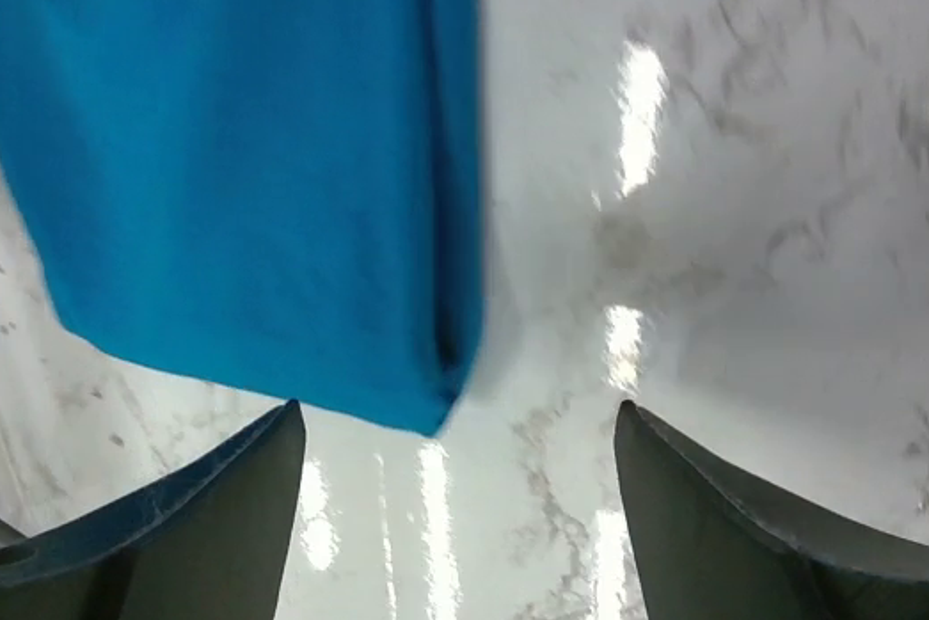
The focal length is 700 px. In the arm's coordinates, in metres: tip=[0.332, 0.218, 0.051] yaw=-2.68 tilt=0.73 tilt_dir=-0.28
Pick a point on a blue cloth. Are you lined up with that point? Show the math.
Blue cloth: pixel (228, 86)
Spot straight below the gripper: (542, 358)
Error right in the picture: about -0.082 m
Error up in the picture: about 0.066 m
Picture right, in the arm's axes = (cos(yaw), sin(yaw)) = (cos(-2.68), sin(-2.68)) = (-0.895, -0.445)
Picture up, in the arm's axes = (-sin(yaw), cos(yaw)) = (0.445, -0.895)
Move = error right * picture right + error up * picture up = -0.082 * (-0.895, -0.445) + 0.066 * (0.445, -0.895) = (0.103, -0.023) m
Target = tip + move = (0.332, 0.218) + (0.103, -0.023) = (0.435, 0.195) m
Length of the move = sqrt(0.103^2 + (-0.023)^2) = 0.106 m
Lined up (within 0.02 m)? 0.106 >= 0.02, so no
